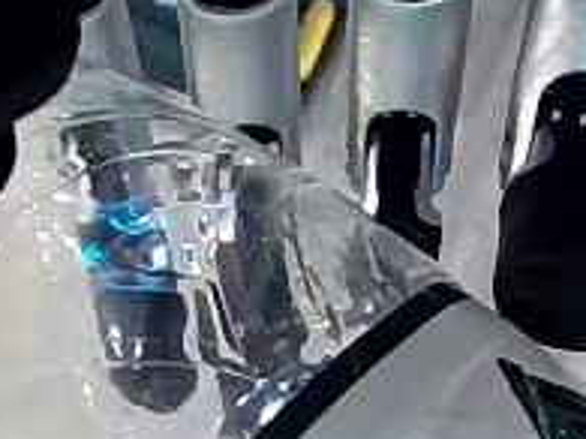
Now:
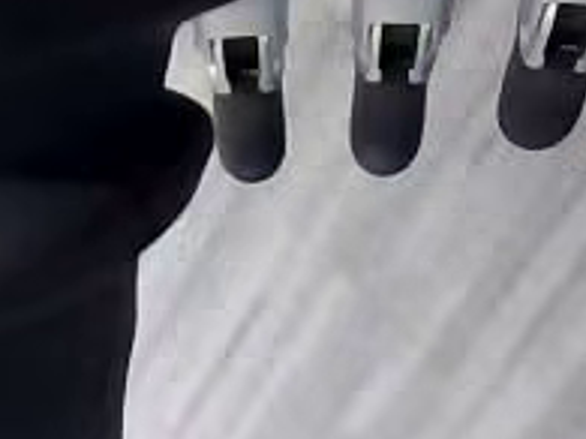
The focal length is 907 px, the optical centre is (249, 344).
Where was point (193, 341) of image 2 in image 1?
out of view
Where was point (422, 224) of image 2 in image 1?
out of view
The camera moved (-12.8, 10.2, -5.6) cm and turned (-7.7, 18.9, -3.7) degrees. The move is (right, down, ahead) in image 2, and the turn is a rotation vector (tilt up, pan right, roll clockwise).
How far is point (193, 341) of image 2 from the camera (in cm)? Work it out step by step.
In image 1: out of view, so can't triangulate
Estimated depth ≈ 100.4 cm
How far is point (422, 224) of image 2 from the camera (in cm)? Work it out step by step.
In image 1: out of view, so can't triangulate
Estimated depth ≈ 81.0 cm
